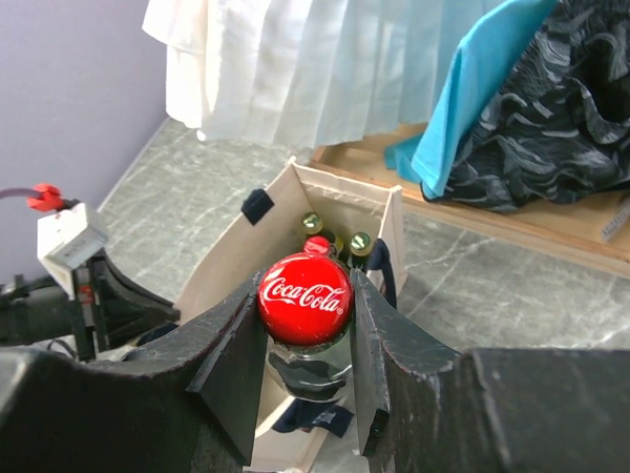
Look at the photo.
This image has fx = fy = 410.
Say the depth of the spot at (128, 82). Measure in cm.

It's roughly 91 cm from the lens.

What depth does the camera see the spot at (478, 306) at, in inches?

Around 25 in.

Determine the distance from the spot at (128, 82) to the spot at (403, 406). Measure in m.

I'd say 1.04 m.

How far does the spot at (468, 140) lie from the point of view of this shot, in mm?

I'd say 490 mm.

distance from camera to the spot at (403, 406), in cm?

About 3 cm from the camera.

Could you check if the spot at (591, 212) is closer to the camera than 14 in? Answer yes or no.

No.

